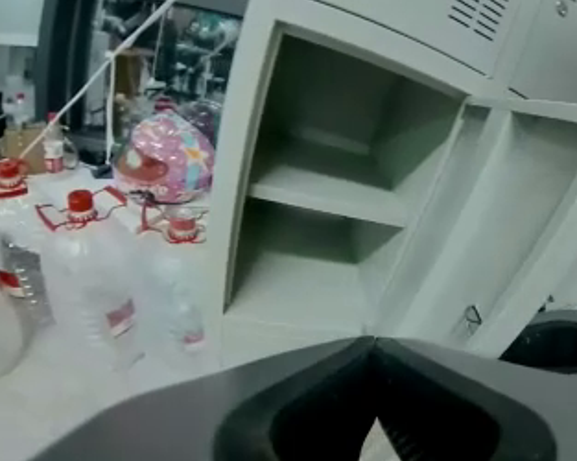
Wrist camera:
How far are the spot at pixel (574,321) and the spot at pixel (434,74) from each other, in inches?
They're about 11 inches apart.
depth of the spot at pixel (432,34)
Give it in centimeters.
23 centimeters or so.
